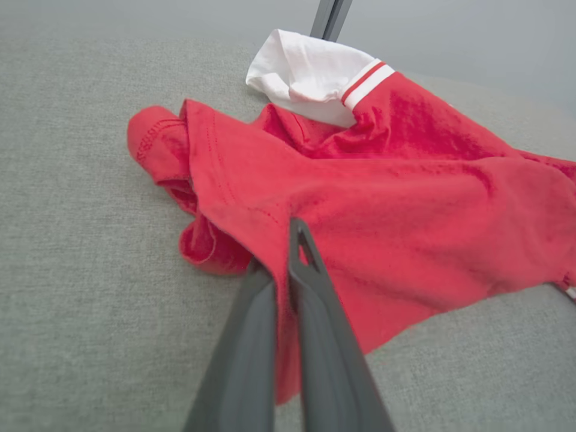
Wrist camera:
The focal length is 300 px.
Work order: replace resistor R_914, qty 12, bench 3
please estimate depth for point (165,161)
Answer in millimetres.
155 mm.
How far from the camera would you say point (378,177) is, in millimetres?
171 mm.
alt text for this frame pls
A gripper pinches the edge of a crumpled red garment on a grey surface.
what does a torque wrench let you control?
how tight a fastener gets
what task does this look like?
handling a garment, maybe folding or flattening it
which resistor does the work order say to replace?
The work order says to replace resistor R_914.
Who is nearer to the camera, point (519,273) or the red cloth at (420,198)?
The red cloth at (420,198).
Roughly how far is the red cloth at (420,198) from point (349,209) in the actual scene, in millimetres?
43 mm.
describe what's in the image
A rumpled red garment with a white section and red-and-white striped trim lies on a grey surface, with dark gripper jaws holding part of it and another dark tool tip at the top edge.
